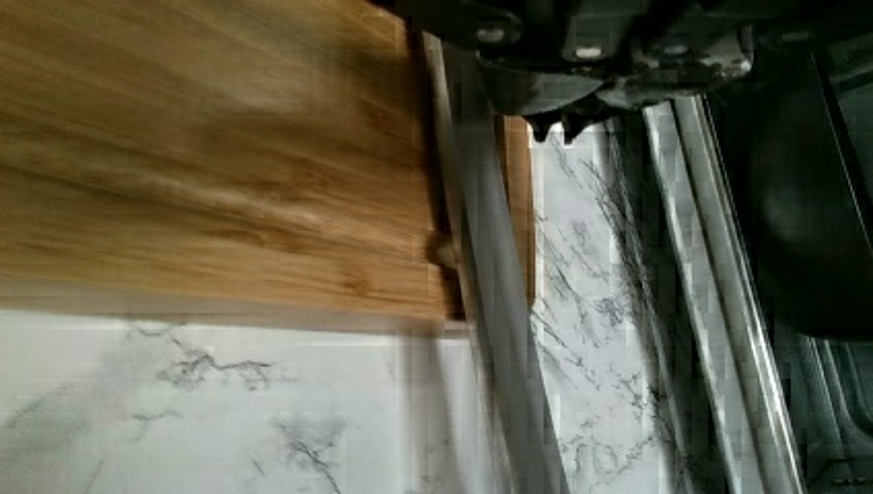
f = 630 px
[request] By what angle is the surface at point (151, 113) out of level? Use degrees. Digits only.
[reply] 1
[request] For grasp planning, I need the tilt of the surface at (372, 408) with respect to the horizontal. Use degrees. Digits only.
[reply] 0
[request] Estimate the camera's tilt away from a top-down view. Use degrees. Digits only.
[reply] 54
